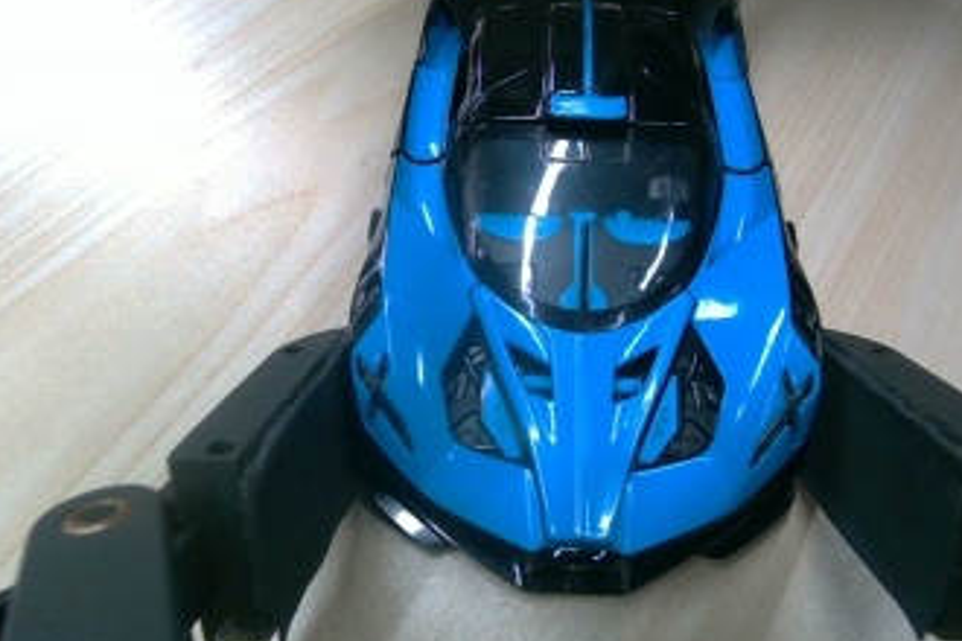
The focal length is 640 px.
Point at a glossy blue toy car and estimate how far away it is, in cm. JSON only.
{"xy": [587, 327], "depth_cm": 8.2}
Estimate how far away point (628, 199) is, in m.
0.088
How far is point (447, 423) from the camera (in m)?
0.079
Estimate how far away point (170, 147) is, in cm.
14.0
